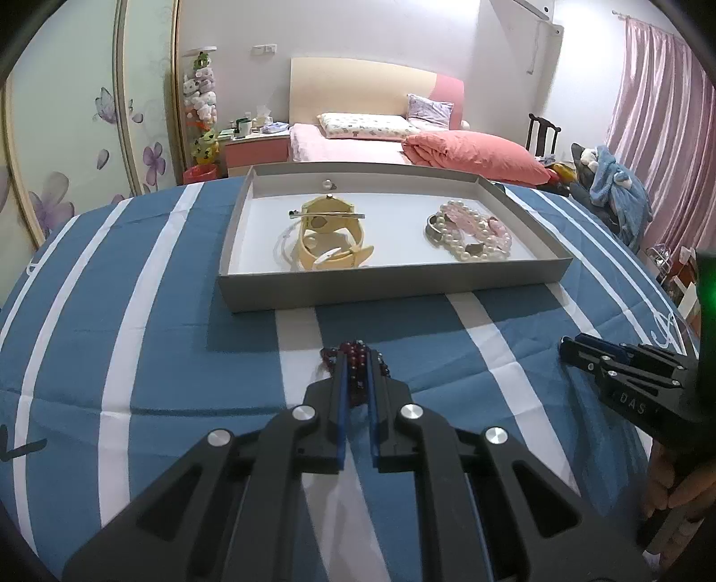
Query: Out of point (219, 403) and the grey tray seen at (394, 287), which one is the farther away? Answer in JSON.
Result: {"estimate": "grey tray seen at (394, 287)"}
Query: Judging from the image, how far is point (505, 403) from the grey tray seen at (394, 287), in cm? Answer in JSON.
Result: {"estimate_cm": 11.1}
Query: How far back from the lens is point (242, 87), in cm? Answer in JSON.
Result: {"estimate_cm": 148.3}
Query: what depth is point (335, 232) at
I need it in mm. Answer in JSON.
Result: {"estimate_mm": 258}
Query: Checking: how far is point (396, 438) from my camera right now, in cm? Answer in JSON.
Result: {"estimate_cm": 7.0}
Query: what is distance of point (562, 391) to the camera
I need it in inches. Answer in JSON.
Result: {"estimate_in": 6.0}
